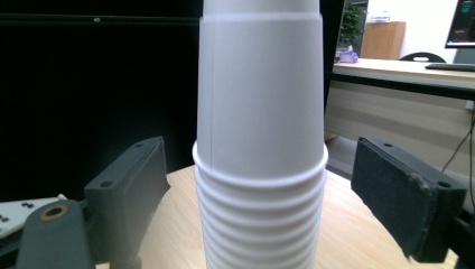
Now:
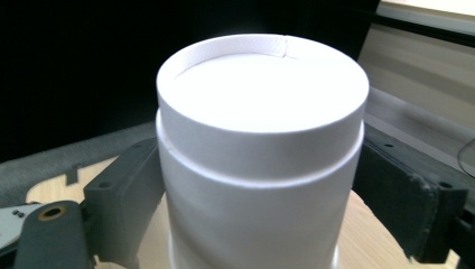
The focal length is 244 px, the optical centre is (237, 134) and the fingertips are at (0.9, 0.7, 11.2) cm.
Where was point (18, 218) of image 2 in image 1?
[27, 208]
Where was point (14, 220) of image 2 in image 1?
[21, 210]
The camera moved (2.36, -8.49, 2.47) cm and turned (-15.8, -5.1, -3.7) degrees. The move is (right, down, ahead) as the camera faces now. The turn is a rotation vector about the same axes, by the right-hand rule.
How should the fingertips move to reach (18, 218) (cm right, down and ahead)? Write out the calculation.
Same point in image 1: (27, 208)
Lens distortion: small
Corrected for the turn = (27, 208) rotated by (15.8, 5.1, 3.7) degrees = (67, 125)
Shift in y = 125 - 218 = -93 px
Pixels from centre = 125 - 134 = -9 px
Depth = (focal length · move down - pixels from centre · move ahead) / shift = (244 · (-8.49) - (-9) · 2.47) / (-93) = (-2071.56 - (-22.23)) / (-93) = -2049.33 / (-93) = 22.0 cm
Right of the camera ≈ -19.9 cm
Down from the camera ≈ 7.6 cm
From the fingertips = (right, down, depth) - fingertips = (-19.9, 7.6, 22.0) - (0.9, 0.7, 11.2) = (-20.8, 6.9, 10.8) cm
If I closed now, would that point be between the fingertips? no
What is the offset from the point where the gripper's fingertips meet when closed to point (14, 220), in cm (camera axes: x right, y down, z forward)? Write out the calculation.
Same point in image 1: (21, 210)
Lens distortion: small
Corrected for the turn = (21, 210) rotated by (15.8, 5.1, 3.7) degrees = (62, 126)
Shift in y = 126 - 220 = -94 px
Pixels from centre = 126 - 134 = -8 px
Depth = (focal length · move down - pixels from centre · move ahead) / shift = (244 · (-8.49) - (-8) · 2.47) / (-94) = (-2071.56 - (-19.76)) / (-94) = -2051.8 / (-94) = 21.8 cm
Right of the camera ≈ -20.1 cm
Down from the camera ≈ 7.7 cm
From the fingertips = (right, down, depth) - fingertips = (-20.1, 7.7, 21.8) - (0.9, 0.7, 11.2) = (-21.0, 7.0, 10.6) cm
If I closed now, would that point be between the fingertips? no
